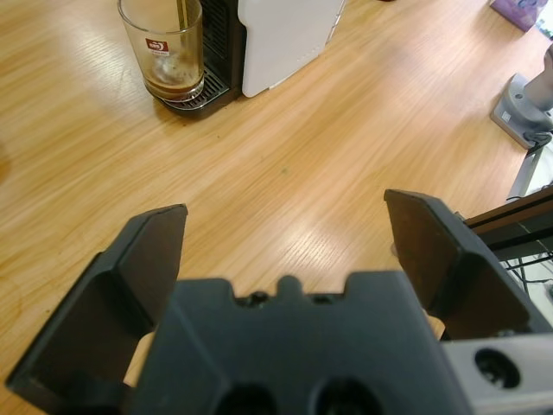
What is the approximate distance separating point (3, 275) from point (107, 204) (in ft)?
0.347

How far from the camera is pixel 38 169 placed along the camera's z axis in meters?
0.259

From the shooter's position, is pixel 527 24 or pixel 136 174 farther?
pixel 527 24

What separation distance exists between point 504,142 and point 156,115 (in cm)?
57.1

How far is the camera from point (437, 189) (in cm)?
38.1

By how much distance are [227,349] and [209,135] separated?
31.6cm

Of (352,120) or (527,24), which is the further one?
(527,24)

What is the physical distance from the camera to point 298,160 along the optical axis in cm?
34.0

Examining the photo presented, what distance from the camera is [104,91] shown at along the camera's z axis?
0.305 meters

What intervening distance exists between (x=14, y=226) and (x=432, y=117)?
0.574 meters

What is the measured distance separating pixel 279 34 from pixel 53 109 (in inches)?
10.60

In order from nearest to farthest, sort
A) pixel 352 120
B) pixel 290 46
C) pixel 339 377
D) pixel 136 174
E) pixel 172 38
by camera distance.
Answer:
pixel 339 377
pixel 172 38
pixel 136 174
pixel 290 46
pixel 352 120

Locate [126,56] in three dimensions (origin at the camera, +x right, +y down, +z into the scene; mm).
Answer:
(-201, -216, 327)

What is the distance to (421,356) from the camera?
43 millimetres

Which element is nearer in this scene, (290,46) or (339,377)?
(339,377)

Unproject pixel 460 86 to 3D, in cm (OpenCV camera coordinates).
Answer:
(33.7, -26.1, 47.9)

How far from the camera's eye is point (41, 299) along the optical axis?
226 mm

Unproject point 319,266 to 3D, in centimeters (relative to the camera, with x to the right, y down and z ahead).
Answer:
(4.3, 5.0, 29.9)

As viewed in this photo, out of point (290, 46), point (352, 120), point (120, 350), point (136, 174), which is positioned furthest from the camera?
point (352, 120)

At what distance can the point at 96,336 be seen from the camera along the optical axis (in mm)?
68

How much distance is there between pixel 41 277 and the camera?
23.1 centimetres

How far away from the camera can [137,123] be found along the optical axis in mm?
302

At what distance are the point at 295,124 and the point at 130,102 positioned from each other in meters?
0.208
